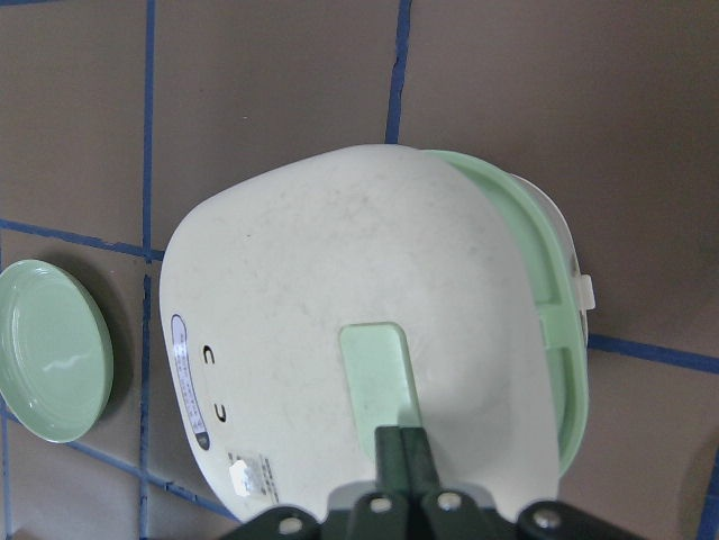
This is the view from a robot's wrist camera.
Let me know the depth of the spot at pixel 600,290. 34.1 centimetres
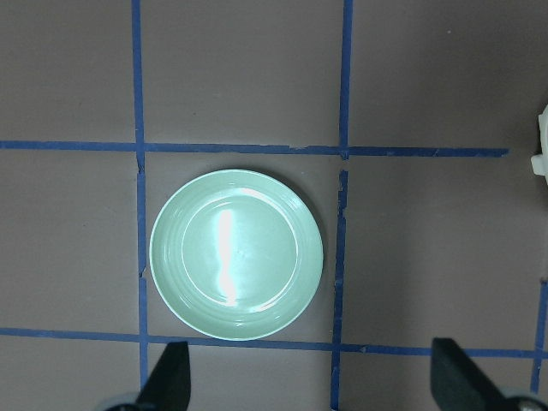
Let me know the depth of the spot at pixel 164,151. 47.8 centimetres
